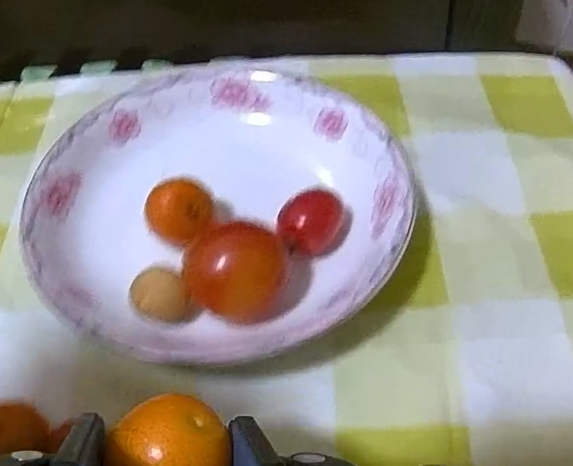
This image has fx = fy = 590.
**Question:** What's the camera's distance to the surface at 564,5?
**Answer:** Roughly 0.710 meters from the viewpoint.

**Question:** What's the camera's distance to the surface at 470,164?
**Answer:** Roughly 0.310 meters from the viewpoint.

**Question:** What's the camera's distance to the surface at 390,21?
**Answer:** Roughly 0.358 meters from the viewpoint.

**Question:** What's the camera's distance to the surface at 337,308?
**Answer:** Roughly 0.222 meters from the viewpoint.

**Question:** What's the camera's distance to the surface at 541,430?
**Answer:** Roughly 0.216 meters from the viewpoint.

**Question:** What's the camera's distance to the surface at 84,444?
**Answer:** Roughly 0.106 meters from the viewpoint.

